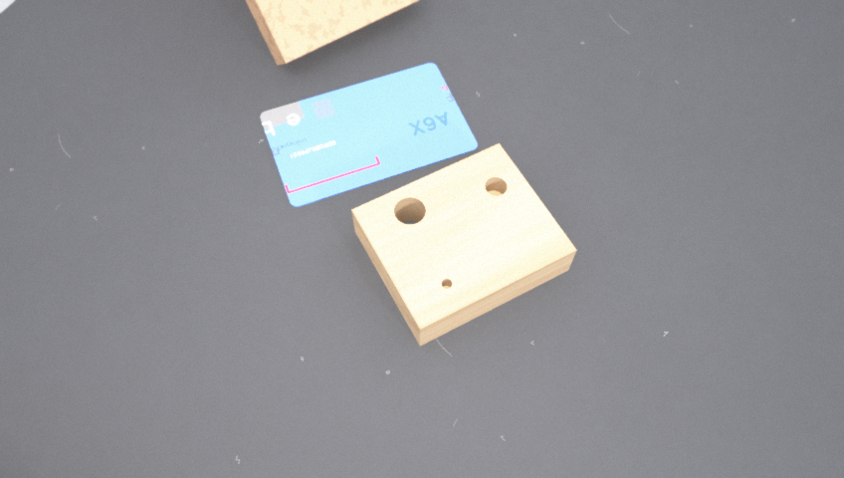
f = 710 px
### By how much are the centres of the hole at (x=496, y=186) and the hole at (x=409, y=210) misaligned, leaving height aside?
1.4 inches

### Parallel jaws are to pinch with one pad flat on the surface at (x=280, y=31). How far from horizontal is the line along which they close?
45 degrees

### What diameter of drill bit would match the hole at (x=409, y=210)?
0.5 inches

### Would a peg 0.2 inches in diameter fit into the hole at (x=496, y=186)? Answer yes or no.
yes

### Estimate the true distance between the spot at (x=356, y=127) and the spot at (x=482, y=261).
3.7 inches

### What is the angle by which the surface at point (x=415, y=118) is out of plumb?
90 degrees

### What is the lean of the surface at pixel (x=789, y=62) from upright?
90 degrees

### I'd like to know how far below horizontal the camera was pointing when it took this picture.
61 degrees

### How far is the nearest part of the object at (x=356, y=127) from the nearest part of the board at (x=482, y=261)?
0.5 inches

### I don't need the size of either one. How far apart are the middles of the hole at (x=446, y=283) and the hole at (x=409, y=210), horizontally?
1.4 inches

